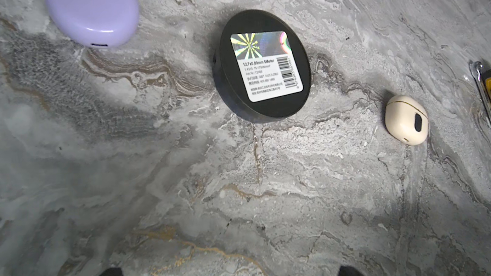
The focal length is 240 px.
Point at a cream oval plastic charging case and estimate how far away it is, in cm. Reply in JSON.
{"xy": [407, 125], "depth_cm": 25.2}
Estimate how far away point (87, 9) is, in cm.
13.9
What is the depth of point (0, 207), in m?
0.121
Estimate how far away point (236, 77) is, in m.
0.169
